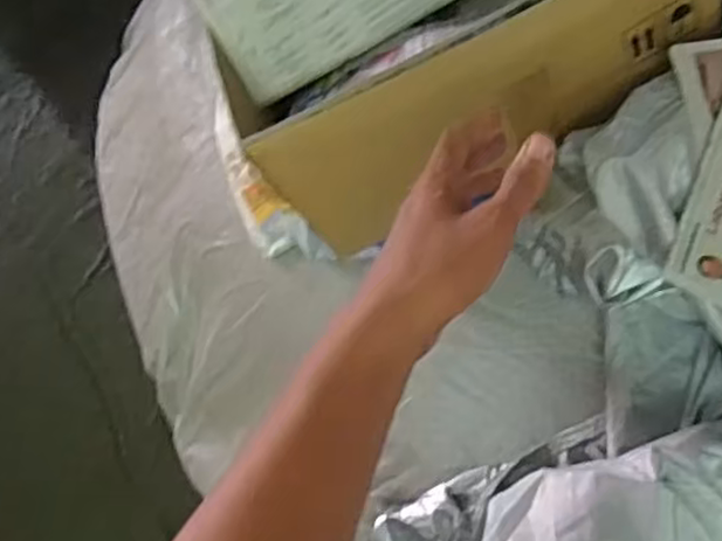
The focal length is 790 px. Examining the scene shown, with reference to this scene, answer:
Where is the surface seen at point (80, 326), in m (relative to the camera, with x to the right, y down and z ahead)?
(-0.584, 0.114, 1.729)

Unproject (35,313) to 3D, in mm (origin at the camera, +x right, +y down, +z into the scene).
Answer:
(-676, 87, 1734)

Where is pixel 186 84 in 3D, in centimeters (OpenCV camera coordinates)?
(-24.2, -26.0, 111.1)

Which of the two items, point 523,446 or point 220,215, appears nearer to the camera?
point 523,446

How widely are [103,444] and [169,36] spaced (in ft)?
2.91

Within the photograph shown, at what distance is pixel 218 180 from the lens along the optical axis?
104.7 cm

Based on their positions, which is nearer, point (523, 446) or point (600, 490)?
point (600, 490)

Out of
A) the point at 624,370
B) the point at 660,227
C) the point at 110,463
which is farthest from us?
the point at 110,463

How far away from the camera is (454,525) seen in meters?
0.82

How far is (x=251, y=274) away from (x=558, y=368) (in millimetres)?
385

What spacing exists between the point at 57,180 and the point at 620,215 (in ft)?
5.04

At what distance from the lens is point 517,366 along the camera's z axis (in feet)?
2.76

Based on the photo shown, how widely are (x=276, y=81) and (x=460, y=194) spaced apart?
43.4 centimetres

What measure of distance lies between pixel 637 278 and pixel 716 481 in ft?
0.62

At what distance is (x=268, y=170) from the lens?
721 mm

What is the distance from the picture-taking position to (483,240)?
40.9cm

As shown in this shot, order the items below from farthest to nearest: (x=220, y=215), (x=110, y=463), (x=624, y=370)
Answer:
(x=110, y=463) > (x=220, y=215) > (x=624, y=370)

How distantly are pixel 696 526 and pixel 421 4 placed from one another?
0.55 metres

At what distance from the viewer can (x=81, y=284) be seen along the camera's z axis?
68.80 inches

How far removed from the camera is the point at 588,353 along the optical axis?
32.07 inches

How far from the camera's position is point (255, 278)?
0.98 metres

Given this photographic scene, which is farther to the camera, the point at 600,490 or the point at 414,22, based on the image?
the point at 414,22

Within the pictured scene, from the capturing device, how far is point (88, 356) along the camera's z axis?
5.592 ft
